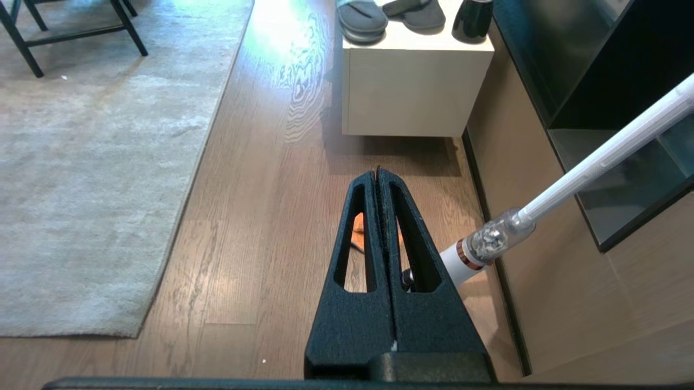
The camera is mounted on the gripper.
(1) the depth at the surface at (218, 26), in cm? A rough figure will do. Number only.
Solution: 167
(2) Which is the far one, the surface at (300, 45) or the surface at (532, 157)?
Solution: surface at (300, 45)
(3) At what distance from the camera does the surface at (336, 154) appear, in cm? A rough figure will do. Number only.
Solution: 121
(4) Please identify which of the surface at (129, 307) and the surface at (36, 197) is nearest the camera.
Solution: surface at (129, 307)
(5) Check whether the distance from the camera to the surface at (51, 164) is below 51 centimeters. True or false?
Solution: false
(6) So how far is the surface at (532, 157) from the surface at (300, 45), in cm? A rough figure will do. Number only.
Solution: 119
